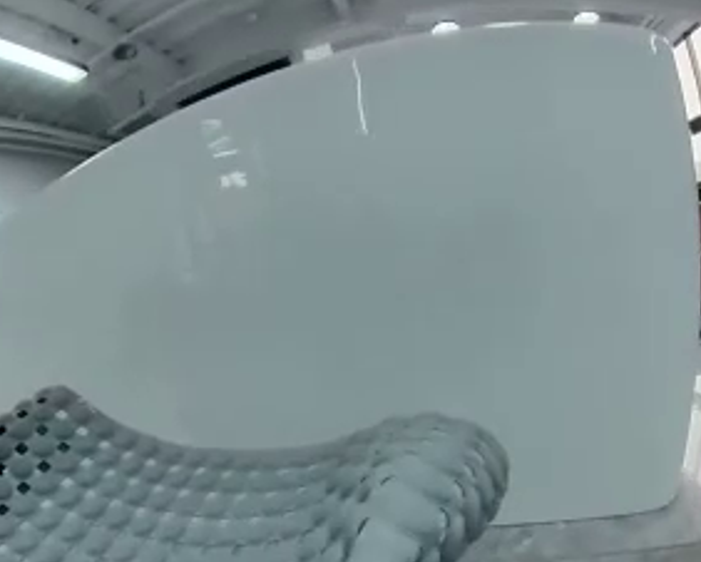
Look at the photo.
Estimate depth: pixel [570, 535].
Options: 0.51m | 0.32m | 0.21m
0.32m

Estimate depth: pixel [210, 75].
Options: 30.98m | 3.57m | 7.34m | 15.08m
3.57m

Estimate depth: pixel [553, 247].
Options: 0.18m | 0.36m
0.36m

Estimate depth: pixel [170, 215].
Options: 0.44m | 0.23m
0.44m

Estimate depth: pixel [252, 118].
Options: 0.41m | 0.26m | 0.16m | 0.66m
0.41m

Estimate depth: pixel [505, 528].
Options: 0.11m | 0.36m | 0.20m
0.36m

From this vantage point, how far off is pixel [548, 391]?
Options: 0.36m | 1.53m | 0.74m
0.36m

